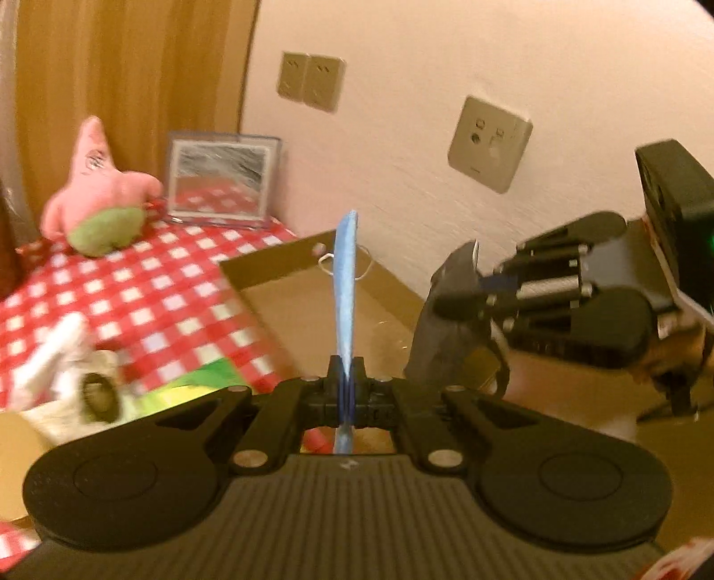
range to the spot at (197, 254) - 0.53 m
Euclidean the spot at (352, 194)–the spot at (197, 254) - 0.28 m
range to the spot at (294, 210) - 0.63 m
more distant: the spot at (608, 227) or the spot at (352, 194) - the spot at (352, 194)
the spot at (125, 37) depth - 0.37 m
